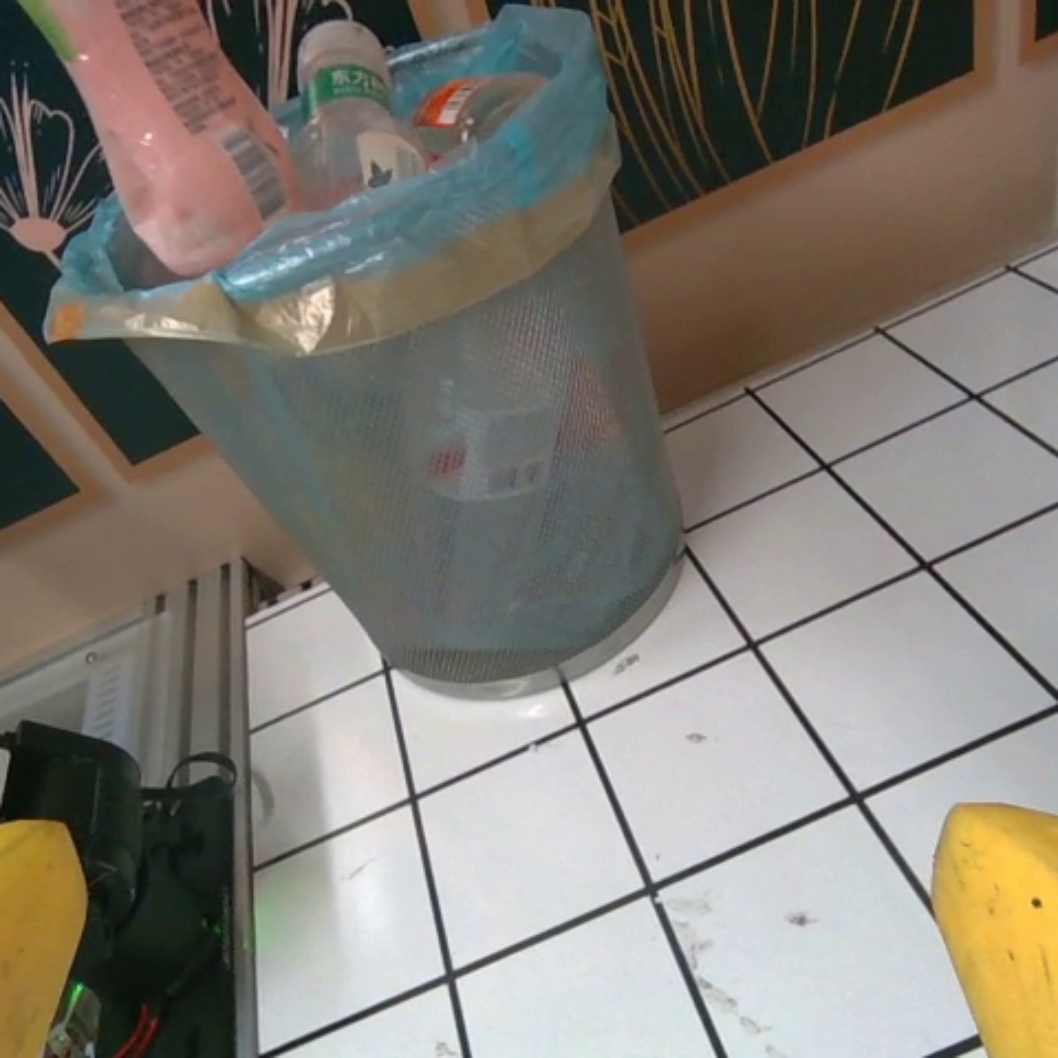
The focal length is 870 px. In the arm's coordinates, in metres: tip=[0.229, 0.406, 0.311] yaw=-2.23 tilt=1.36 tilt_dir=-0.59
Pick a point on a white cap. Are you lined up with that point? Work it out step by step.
White cap: pixel (340, 45)
Going straight down, the gripper lands: below the picture
Offset right in the picture ≈ -0.041 m
Offset up in the picture ≈ 0.311 m
Picture right, in the arm's axes = (cos(yaw), sin(yaw)) = (cos(-2.23), sin(-2.23)) = (-0.612, -0.790)
Picture up, in the arm's axes = (-sin(yaw), cos(yaw)) = (0.790, -0.612)
Move = offset right × picture right + offset up × picture up = -0.041 × (-0.612, -0.790) + 0.311 × (0.790, -0.612) = (0.271, -0.158) m
Target = tip + move = (0.229, 0.406) + (0.271, -0.158) = (0.500, 0.248) m
Distance to move = √(0.271² + (-0.158)²) = 0.314 m
Lined up (within 0.02 m)? 0.314 ≥ 0.02, so no
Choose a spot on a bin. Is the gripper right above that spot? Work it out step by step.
Bin: pixel (441, 441)
Going straight down, the gripper lands: below the picture
Offset right in the picture ≈ -0.055 m
Offset up in the picture ≈ 0.260 m
Picture right, in the arm's axes = (cos(yaw), sin(yaw)) = (cos(-2.23), sin(-2.23)) = (-0.612, -0.790)
Picture up, in the arm's axes = (-sin(yaw), cos(yaw)) = (0.790, -0.612)
Move = offset right × picture right + offset up × picture up = -0.055 × (-0.612, -0.790) + 0.260 × (0.790, -0.612) = (0.239, -0.116) m
Target = tip + move = (0.229, 0.406) + (0.239, -0.116) = (0.468, 0.290) m
Distance to move = √(0.239² + (-0.116)²) = 0.266 m
Lined up (within 0.02 m)? 0.266 ≥ 0.02, so no
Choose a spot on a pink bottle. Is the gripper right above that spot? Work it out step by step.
Pink bottle: pixel (186, 133)
Going straight down, the gripper lands: below the picture
Offset right in the picture ≈ -0.096 m
Offset up in the picture ≈ 0.272 m
Picture right, in the arm's axes = (cos(yaw), sin(yaw)) = (cos(-2.23), sin(-2.23)) = (-0.612, -0.790)
Picture up, in the arm's axes = (-sin(yaw), cos(yaw)) = (0.790, -0.612)
Move = offset right × picture right + offset up × picture up = -0.096 × (-0.612, -0.790) + 0.272 × (0.790, -0.612) = (0.274, -0.091) m
Target = tip + move = (0.229, 0.406) + (0.274, -0.091) = (0.503, 0.315) m
Distance to move = √(0.274² + (-0.091)²) = 0.289 m
Lined up (within 0.02 m)? 0.289 ≥ 0.02, so no
